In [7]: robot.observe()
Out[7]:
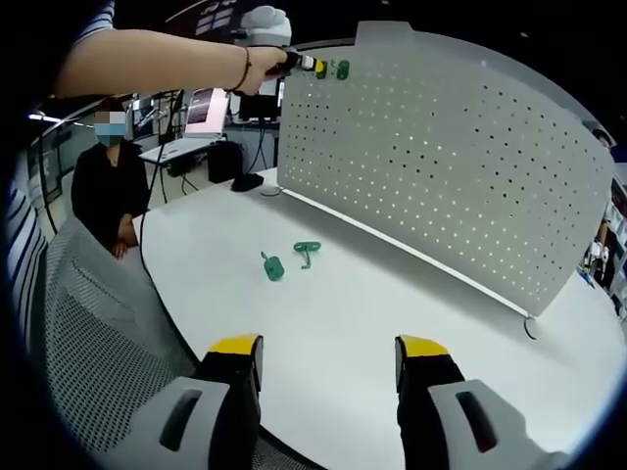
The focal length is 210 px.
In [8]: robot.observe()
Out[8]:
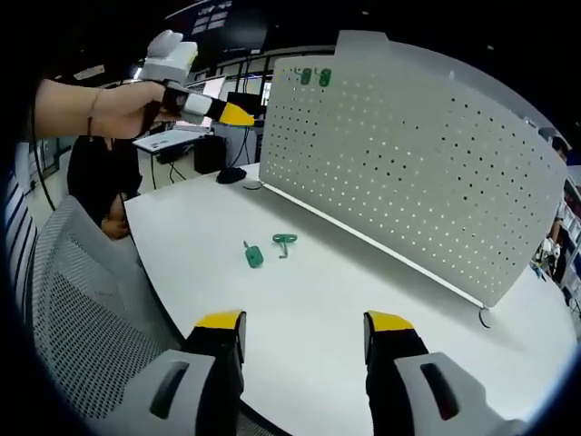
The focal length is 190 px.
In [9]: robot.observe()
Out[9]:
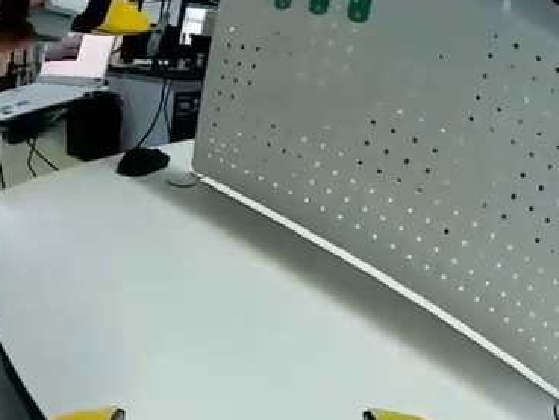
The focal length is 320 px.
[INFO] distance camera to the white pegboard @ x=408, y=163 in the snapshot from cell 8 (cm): 29.4
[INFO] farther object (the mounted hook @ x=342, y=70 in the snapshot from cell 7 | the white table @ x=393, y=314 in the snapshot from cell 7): mounted hook
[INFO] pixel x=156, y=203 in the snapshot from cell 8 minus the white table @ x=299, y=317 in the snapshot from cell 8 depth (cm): 15.0
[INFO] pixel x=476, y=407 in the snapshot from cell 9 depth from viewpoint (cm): 23.8
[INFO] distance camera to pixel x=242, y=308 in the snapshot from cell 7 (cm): 23.6
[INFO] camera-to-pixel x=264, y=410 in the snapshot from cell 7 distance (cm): 14.0
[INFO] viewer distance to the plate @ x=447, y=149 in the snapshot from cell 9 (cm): 31.4
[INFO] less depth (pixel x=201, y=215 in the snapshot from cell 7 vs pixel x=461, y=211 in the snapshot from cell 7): pixel x=461, y=211 in the snapshot from cell 7
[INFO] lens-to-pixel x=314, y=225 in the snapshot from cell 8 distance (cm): 41.8
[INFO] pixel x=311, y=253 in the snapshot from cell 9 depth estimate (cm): 40.9
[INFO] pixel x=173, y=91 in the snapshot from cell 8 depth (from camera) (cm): 15.0
